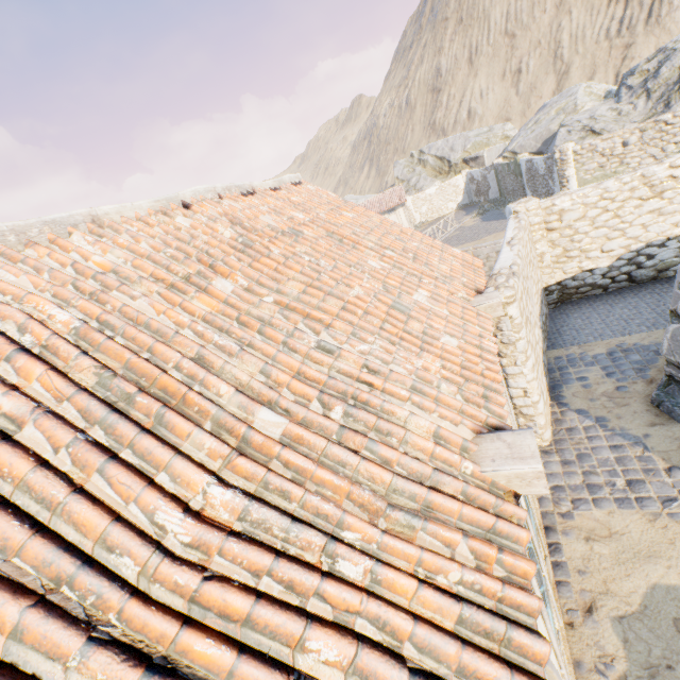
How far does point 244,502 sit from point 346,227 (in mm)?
4880

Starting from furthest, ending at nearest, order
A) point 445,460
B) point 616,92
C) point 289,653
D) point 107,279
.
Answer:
1. point 616,92
2. point 107,279
3. point 445,460
4. point 289,653

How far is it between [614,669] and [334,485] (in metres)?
4.10

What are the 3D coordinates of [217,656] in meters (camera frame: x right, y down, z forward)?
(-0.44, 1.12, 1.21)

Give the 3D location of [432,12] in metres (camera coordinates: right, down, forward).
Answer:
(20.06, -70.74, 73.38)

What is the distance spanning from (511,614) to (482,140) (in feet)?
138

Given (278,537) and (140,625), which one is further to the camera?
(278,537)

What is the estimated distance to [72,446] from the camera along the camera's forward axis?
158 centimetres

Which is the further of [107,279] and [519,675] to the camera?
[107,279]

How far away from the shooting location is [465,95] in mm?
54625

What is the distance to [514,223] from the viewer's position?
8.48 m

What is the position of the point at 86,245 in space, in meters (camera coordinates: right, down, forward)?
(-2.20, -0.82, 2.95)

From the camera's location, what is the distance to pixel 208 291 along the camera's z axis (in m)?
2.97

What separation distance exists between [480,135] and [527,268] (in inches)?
1405

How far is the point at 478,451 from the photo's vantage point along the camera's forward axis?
2.51 meters

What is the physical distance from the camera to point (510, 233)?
802 cm

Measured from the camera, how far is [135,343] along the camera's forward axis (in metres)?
2.24

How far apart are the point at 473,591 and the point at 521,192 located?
27.4 metres

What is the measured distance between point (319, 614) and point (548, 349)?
349 inches

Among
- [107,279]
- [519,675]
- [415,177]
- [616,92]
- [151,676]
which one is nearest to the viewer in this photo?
[151,676]

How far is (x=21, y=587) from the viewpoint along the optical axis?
3.91 feet

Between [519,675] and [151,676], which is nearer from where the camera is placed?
[151,676]

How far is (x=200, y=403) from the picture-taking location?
6.56 feet
